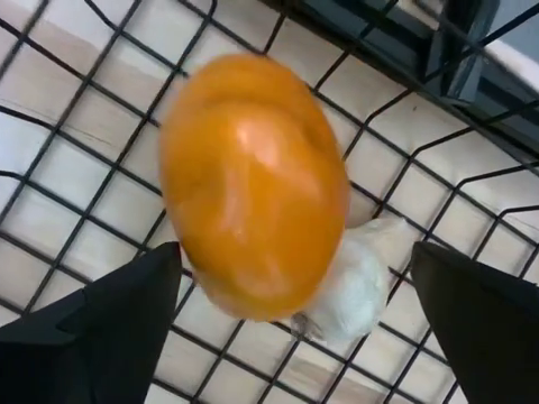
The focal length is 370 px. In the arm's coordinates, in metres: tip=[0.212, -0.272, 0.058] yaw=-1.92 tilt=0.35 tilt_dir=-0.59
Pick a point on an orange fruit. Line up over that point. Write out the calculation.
Orange fruit: at (253, 185)
Where the gripper would land: (306, 261)
Error right in the image ≈ -0.016 m
Error up in the image ≈ 0.022 m
Image right, in the arm's axes = (cos(yaw), sin(yaw)) = (cos(-1.92), sin(-1.92)) = (-0.342, -0.940)
Image up, in the arm's axes = (-sin(yaw), cos(yaw)) = (0.940, -0.342)
Move = error right × image right + error up × image up = -0.016 × (-0.342, -0.940) + 0.022 × (0.940, -0.342) = (0.026, 0.008) m
New position = tip + move = (0.212, -0.272) + (0.026, 0.008) = (0.238, -0.264) m
Length of the move = √(0.026² + 0.008²) = 0.027 m
Lined up already (within 0.02 m)? 0.027 ≥ 0.02, so no
